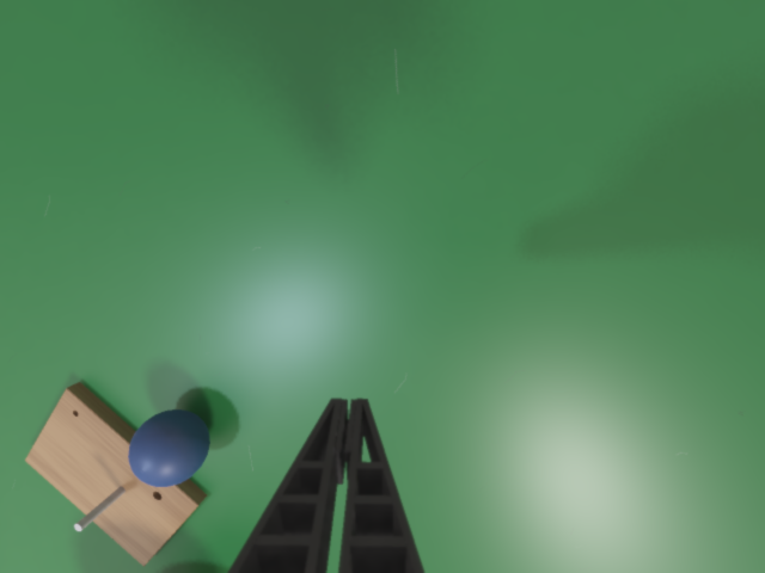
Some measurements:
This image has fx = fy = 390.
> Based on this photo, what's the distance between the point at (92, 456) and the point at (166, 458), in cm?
9
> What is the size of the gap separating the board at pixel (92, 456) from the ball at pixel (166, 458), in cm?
2
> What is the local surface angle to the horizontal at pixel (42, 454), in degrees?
0
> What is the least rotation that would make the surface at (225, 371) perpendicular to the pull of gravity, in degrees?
0
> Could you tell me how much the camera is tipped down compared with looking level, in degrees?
71
